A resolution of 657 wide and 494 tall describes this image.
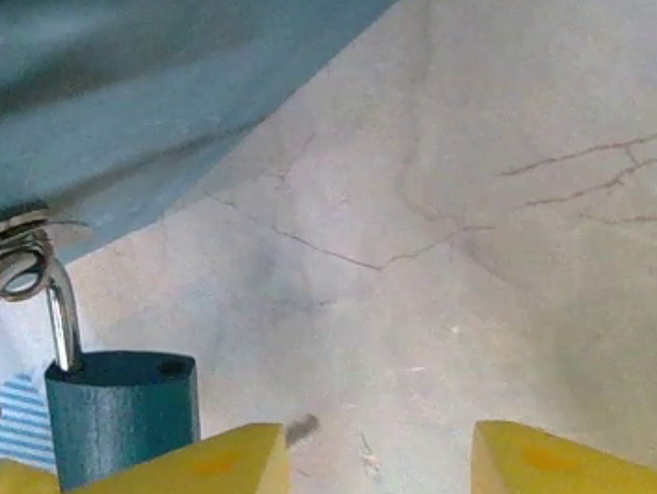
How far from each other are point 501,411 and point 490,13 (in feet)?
0.20

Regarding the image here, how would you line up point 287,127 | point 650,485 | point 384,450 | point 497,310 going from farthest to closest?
point 384,450 > point 287,127 > point 497,310 > point 650,485

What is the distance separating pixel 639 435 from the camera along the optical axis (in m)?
0.09

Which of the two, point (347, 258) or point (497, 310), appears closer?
point (497, 310)

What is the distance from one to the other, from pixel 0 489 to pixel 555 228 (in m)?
0.13

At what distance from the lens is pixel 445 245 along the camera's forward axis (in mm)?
102

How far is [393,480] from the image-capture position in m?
0.15

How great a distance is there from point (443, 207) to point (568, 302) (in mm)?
21

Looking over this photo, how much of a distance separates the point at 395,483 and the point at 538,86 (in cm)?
9.8

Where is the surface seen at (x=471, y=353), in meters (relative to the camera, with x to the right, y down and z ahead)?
(0.021, 0.016, 0.109)

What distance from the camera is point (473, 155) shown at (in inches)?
3.54

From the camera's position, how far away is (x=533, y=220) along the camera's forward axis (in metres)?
0.09

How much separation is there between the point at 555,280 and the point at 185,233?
11.4cm

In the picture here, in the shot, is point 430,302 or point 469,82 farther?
point 430,302

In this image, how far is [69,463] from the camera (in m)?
0.13

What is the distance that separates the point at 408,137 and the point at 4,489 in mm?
115

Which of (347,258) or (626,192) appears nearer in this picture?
(626,192)

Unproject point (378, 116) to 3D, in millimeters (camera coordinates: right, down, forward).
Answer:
(7, -18, 101)

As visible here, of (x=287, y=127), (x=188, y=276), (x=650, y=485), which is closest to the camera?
(x=650, y=485)

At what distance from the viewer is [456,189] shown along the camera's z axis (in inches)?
3.75

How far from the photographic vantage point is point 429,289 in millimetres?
110

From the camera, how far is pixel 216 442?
8.7 centimetres

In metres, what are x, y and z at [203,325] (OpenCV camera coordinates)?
(-0.033, 0.021, 0.203)
